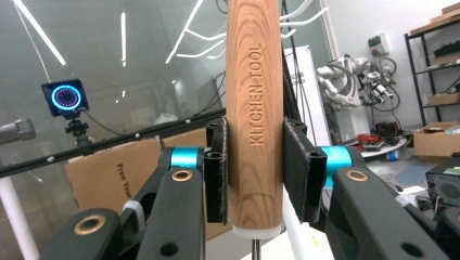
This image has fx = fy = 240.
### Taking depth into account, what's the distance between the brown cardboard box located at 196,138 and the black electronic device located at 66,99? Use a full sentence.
Measured point to point, the brown cardboard box located at 196,138 and the black electronic device located at 66,99 are 121.1 centimeters apart.

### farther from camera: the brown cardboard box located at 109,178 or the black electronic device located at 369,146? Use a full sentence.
From the camera's viewpoint, the farther of the brown cardboard box located at 109,178 and the black electronic device located at 369,146 is the black electronic device.

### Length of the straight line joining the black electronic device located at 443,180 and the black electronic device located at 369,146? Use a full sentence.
In the real scene, the black electronic device located at 443,180 and the black electronic device located at 369,146 are separated by 143.8 centimeters, point to point.

